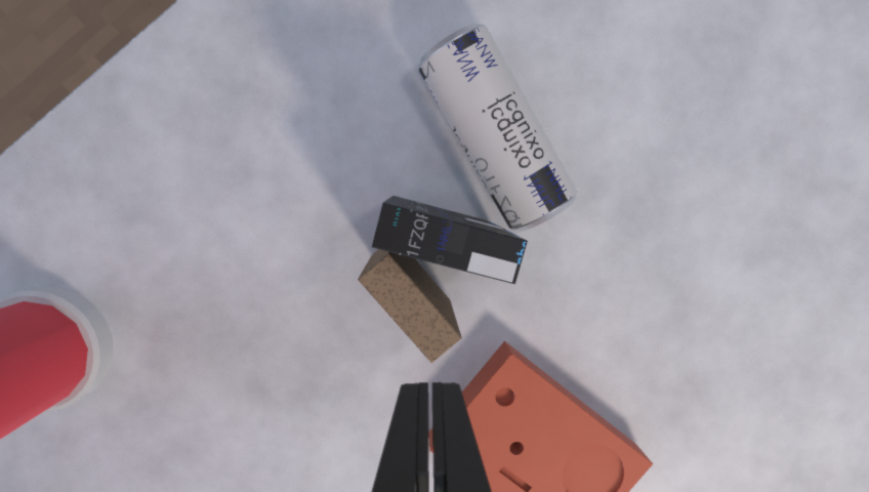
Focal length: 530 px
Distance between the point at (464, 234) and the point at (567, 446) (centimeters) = 21.5 cm
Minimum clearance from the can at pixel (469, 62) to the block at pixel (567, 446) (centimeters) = 8.8 cm
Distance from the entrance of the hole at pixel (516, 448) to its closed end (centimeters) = 1.6 cm
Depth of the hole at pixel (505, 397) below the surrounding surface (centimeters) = 0.7 cm
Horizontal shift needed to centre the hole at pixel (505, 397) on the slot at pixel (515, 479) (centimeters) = 6.4 cm
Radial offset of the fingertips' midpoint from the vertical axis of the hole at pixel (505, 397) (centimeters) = 12.5 cm
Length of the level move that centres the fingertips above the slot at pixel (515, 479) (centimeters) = 18.7 cm
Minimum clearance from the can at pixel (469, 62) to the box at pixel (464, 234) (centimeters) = 0.7 cm
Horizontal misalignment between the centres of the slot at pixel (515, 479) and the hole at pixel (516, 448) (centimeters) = 2.4 cm
